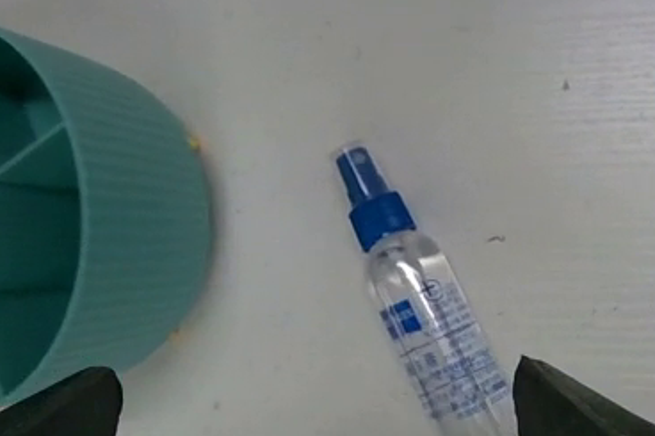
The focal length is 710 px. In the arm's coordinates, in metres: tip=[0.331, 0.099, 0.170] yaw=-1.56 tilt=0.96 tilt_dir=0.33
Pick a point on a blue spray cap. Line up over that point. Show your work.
Blue spray cap: pixel (363, 187)
Where the gripper would land: (455, 345)
Gap right in the picture ≈ -0.035 m
Gap up in the picture ≈ 0.059 m
Picture right, in the arm's axes = (cos(yaw), sin(yaw)) = (cos(-1.56), sin(-1.56)) = (0.011, -1.000)
Picture up, in the arm's axes = (-sin(yaw), cos(yaw)) = (1.000, 0.011)
Move = gap right × picture right + gap up × picture up = -0.035 × (0.011, -1.000) + 0.059 × (1.000, 0.011) = (0.059, 0.036) m
New position = tip + move = (0.331, 0.099) + (0.059, 0.036) = (0.390, 0.135) m
Distance to move = √(0.059² + 0.036²) = 0.069 m
Lined up before the move (within 0.02 m)? 0.069 ≥ 0.02, so no
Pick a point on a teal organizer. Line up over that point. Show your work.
Teal organizer: pixel (132, 223)
Where the gripper would land: (455, 345)
Gap right in the picture ≈ -0.104 m
Gap up in the picture ≈ 0.045 m
Picture right, in the arm's axes = (cos(yaw), sin(yaw)) = (cos(-1.56), sin(-1.56)) = (0.011, -1.000)
Picture up, in the arm's axes = (-sin(yaw), cos(yaw)) = (1.000, 0.011)
Move = gap right × picture right + gap up × picture up = -0.104 × (0.011, -1.000) + 0.045 × (1.000, 0.011) = (0.044, 0.104) m
New position = tip + move = (0.331, 0.099) + (0.044, 0.104) = (0.375, 0.203) m
Distance to move = √(0.044² + 0.104²) = 0.113 m
Lined up before the move (within 0.02 m)? 0.113 ≥ 0.02, so no
